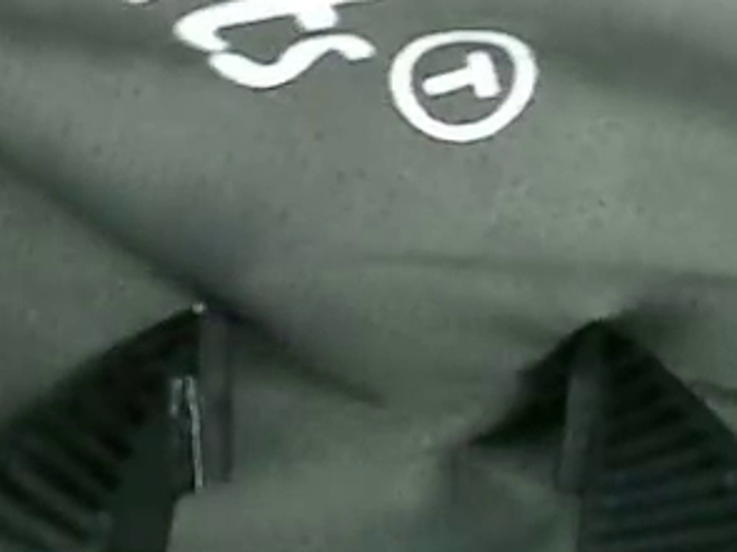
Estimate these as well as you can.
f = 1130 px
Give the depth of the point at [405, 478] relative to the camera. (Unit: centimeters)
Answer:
13.7
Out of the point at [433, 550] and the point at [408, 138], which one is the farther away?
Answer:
point at [433, 550]
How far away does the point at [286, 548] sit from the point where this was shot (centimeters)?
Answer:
13.8
